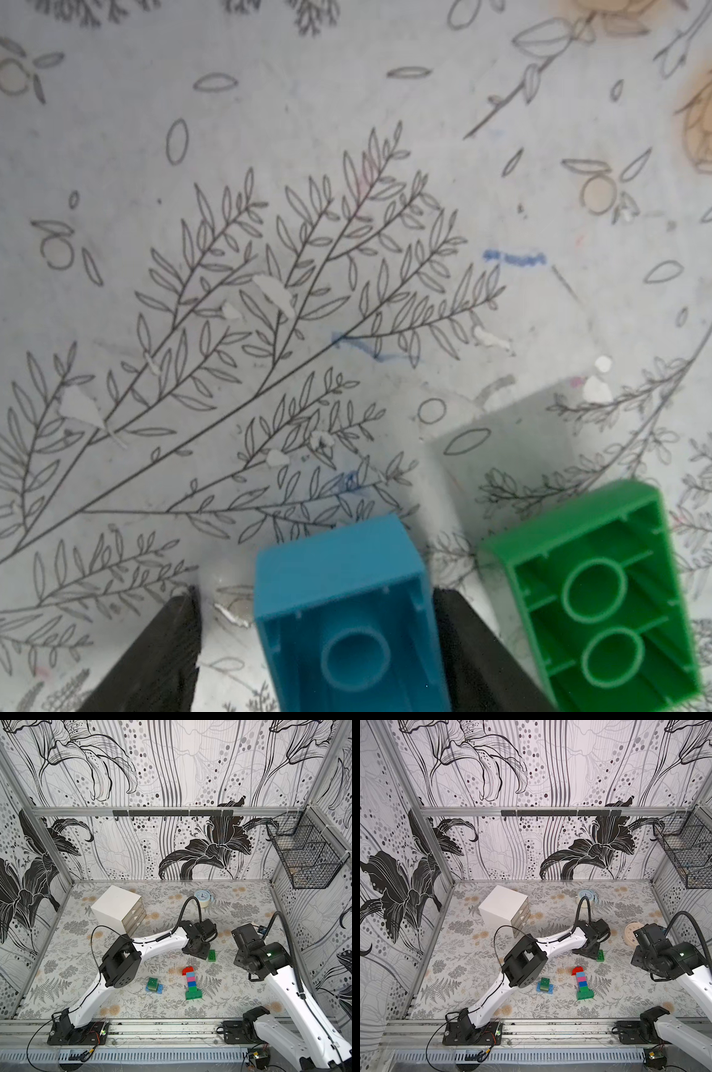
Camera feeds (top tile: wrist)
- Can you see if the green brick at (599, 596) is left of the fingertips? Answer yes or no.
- No
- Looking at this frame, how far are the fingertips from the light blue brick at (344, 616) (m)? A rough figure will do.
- 0.02 metres
